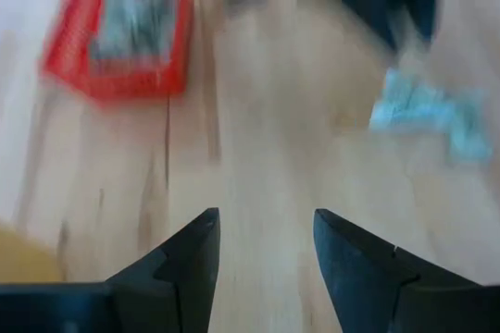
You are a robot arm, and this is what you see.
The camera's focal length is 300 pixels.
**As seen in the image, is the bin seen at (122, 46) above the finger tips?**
yes

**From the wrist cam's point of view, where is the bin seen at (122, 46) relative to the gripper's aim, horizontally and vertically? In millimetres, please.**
left 111 millimetres / up 67 millimetres

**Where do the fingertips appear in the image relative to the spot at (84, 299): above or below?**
above

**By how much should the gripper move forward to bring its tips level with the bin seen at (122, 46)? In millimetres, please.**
176 millimetres

